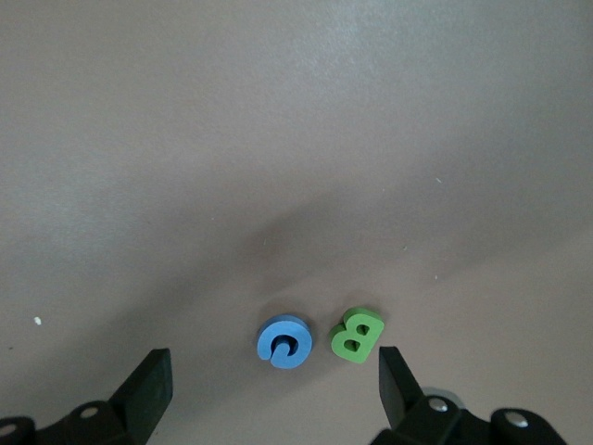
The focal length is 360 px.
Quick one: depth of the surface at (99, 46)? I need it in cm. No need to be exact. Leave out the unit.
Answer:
17
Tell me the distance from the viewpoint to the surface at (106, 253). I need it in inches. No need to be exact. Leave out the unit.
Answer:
8
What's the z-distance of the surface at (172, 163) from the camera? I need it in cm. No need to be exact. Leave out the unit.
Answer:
19
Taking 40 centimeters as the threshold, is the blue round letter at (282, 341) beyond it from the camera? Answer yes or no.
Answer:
No.
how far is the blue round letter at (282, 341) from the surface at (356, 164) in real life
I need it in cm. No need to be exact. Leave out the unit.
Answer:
11
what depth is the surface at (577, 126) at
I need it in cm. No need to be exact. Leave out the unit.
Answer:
20
